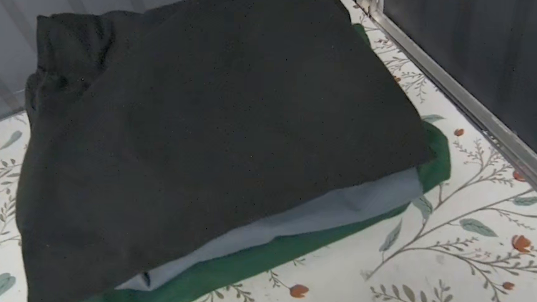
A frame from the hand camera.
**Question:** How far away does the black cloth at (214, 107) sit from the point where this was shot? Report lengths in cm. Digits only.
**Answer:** 26.0

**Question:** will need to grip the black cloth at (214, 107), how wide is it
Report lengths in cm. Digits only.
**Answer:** 23.1

